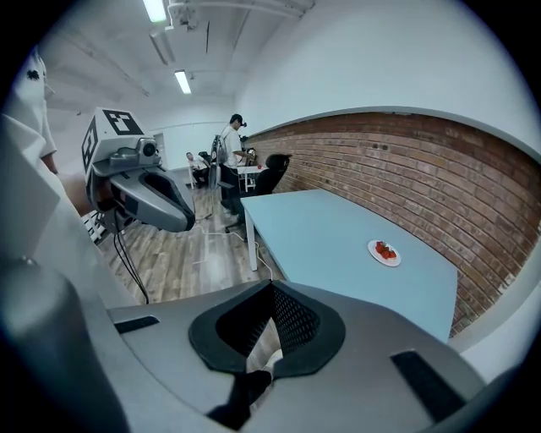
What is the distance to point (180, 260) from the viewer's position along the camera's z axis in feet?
4.192

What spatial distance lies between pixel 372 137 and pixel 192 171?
180.78 inches

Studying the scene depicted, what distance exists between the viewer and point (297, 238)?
527mm

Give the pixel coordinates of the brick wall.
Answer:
(407, 170)

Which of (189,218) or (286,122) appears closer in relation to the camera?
(189,218)

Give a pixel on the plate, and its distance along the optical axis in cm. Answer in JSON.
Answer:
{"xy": [372, 247], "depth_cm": 44.2}

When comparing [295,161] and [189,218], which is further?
[295,161]

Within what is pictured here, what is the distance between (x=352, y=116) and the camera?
71.5 centimetres

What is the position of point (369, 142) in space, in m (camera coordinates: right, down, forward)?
(0.684, -0.511, 0.670)

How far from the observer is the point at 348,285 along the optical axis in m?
0.325

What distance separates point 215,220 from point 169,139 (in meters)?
3.529

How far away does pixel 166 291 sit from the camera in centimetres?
91.0

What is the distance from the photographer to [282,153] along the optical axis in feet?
5.753

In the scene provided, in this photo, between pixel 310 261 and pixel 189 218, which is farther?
pixel 310 261

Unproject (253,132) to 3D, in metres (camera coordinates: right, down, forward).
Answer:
(-0.355, -1.715, 2.295)

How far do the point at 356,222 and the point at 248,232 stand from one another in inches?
30.31

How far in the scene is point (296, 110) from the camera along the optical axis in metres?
1.083

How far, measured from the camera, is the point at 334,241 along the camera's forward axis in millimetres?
505

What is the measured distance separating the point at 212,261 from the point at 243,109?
11.032 feet
